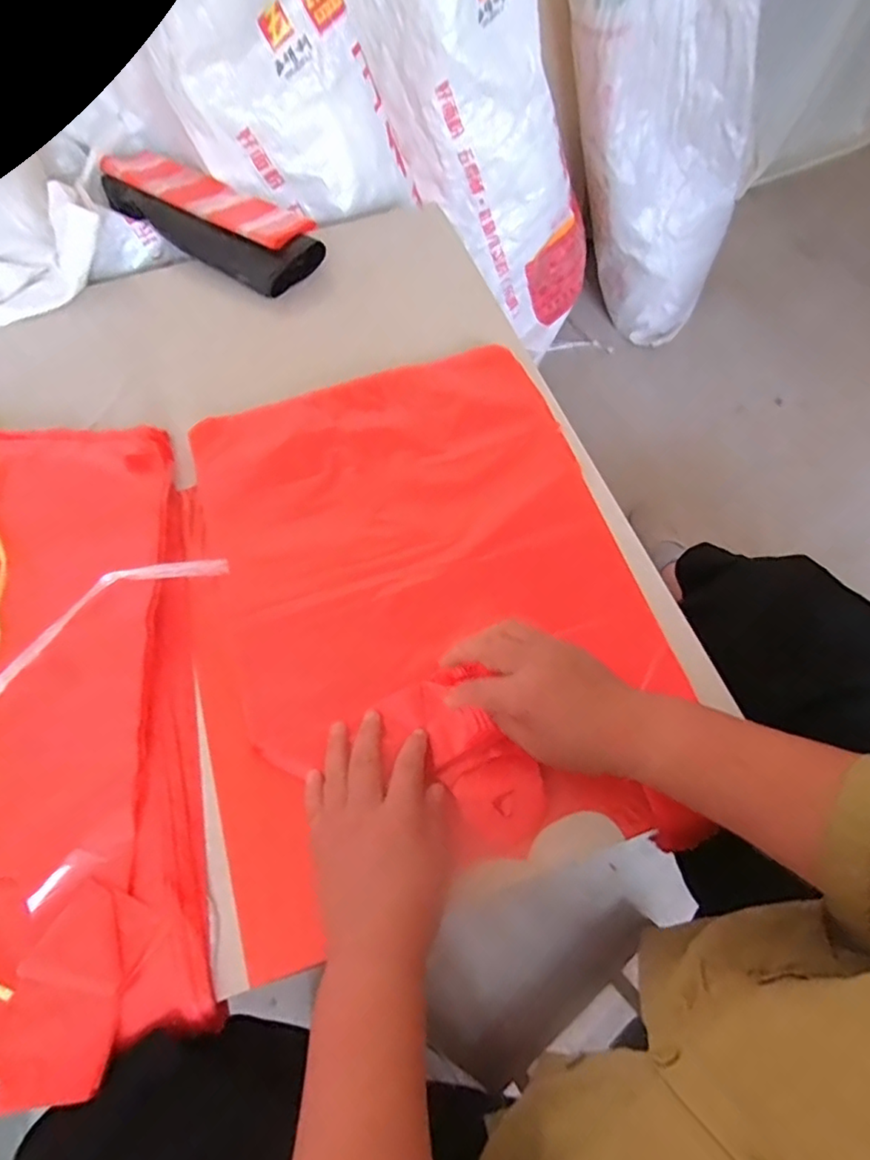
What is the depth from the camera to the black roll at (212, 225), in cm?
72.6
